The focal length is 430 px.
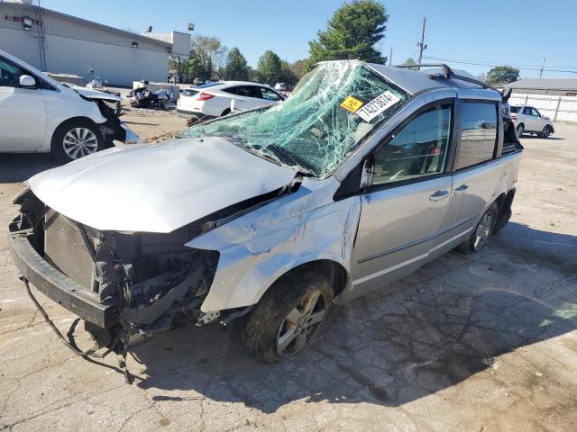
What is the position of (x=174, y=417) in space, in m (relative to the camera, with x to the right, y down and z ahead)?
(-0.63, 1.12, 2.38)

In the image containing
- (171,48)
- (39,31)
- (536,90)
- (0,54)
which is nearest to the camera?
(0,54)

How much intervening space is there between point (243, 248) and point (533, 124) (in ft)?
79.5

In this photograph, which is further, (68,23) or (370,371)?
(68,23)

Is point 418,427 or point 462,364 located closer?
point 418,427

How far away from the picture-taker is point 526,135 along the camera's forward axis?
2388 centimetres

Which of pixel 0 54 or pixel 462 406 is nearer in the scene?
pixel 462 406

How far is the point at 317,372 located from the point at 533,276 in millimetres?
3227

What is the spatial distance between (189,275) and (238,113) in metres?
2.40

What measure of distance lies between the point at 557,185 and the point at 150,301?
410 inches

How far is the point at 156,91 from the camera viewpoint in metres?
22.1

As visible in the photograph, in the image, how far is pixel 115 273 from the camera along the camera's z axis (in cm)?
223

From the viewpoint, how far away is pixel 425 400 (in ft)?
8.91

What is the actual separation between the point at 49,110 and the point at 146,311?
5583mm

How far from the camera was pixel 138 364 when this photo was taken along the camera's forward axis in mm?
2746

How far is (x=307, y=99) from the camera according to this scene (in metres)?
3.73

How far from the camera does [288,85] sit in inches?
2383

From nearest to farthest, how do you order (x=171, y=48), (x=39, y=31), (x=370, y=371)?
(x=370, y=371) → (x=39, y=31) → (x=171, y=48)

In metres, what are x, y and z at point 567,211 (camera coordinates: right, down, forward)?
(5.01, -0.09, 7.72)

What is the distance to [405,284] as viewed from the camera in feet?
13.9

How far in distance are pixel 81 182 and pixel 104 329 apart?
0.92 metres

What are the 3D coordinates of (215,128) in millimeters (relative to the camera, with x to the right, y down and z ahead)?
(-657, -796, 3898)

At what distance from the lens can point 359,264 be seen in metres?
3.04
